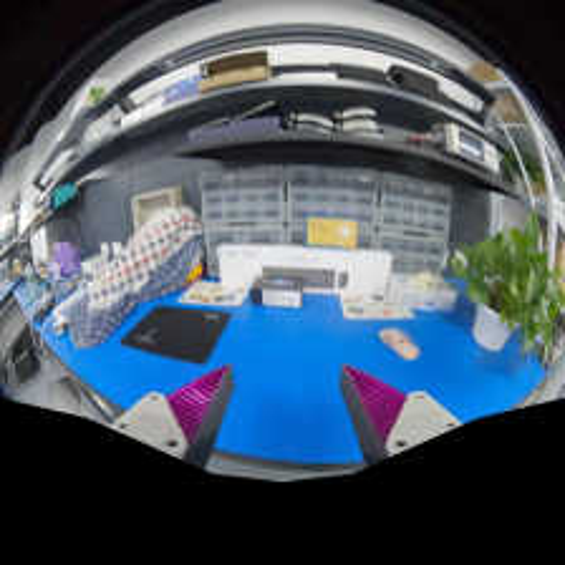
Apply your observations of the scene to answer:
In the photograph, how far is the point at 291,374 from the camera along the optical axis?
0.380 meters

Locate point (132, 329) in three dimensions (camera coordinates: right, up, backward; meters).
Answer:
(-0.407, -0.128, -0.485)

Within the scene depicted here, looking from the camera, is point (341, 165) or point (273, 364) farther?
point (341, 165)

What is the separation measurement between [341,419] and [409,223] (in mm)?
615

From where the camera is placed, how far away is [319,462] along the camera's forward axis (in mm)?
214

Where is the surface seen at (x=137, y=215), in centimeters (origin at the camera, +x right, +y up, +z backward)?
(-68.4, 31.0, -83.7)

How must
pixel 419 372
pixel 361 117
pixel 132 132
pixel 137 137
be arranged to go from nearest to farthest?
pixel 419 372
pixel 361 117
pixel 132 132
pixel 137 137

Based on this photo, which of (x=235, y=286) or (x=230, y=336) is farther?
(x=235, y=286)

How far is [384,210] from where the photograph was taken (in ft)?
2.013

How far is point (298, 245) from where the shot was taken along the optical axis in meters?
0.693

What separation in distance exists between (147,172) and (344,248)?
0.962 metres

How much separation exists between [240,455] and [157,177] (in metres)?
1.081

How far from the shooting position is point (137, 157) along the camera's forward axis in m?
0.792

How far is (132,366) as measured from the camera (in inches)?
14.25

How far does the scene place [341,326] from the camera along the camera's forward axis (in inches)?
20.50

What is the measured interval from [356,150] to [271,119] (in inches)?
11.11

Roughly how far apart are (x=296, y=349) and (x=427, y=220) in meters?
0.590

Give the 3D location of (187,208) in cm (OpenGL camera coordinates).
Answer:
(-36.3, 28.1, -75.7)

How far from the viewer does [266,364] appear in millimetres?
407

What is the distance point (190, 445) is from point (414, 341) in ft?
1.701

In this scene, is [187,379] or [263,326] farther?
[263,326]

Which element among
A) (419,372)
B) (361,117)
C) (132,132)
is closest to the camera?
(419,372)

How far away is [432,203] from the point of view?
57.1 centimetres
